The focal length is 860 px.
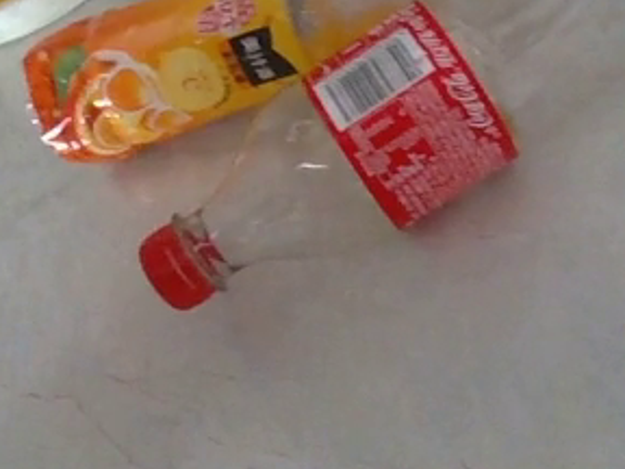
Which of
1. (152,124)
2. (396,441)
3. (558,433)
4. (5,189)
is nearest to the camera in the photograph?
(558,433)

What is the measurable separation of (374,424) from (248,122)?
15.2 centimetres

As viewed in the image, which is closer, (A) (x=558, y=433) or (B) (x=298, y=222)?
(A) (x=558, y=433)

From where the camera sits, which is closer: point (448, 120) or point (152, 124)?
point (448, 120)

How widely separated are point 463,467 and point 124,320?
15.5 centimetres

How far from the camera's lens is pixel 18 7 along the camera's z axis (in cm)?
47.6

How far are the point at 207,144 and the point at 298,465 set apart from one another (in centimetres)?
15.6

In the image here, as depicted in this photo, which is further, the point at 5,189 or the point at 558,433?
the point at 5,189

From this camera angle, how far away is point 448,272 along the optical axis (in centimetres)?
28.9

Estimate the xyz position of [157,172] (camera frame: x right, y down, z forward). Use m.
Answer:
(-0.070, -0.028, 0.380)

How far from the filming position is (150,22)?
0.33m

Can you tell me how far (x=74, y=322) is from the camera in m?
0.36

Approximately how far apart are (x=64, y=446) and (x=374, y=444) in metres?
0.13

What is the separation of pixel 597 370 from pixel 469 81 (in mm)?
91

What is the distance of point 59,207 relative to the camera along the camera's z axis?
39.9 cm

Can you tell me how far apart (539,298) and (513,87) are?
8.4cm

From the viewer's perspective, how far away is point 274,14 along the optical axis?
31.0 cm

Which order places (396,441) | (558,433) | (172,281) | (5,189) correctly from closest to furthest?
(558,433)
(396,441)
(172,281)
(5,189)

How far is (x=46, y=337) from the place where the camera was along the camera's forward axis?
0.36 m

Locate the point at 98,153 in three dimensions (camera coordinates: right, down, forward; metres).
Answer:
(-0.092, -0.035, 0.361)

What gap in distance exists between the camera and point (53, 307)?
14.47 inches

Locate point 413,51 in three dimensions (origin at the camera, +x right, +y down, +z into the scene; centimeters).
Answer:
(3.0, -5.5, 25.8)

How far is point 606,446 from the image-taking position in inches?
9.40
